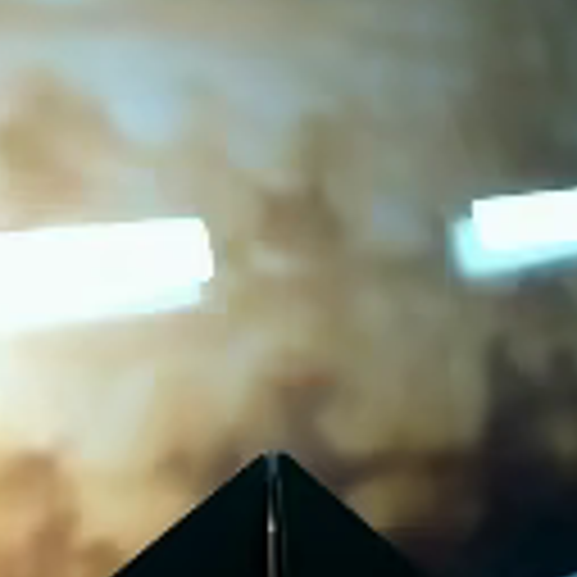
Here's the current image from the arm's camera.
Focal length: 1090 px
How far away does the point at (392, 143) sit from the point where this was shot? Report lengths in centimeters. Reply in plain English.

The distance from the camera to the point at (392, 143) is 64.5 cm.

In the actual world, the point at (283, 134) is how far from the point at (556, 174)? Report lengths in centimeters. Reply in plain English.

A string stretched from the point at (283, 134) to the point at (556, 174) would measure 21.6 cm.

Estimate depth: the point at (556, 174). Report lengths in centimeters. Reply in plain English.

The estimated depth of the point at (556, 174) from the camera is 72.3 cm.

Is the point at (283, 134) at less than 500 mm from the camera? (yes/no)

no

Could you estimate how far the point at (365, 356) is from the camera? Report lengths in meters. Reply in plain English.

The range from the camera to the point at (365, 356) is 0.599 m.

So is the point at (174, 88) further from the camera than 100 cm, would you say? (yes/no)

no

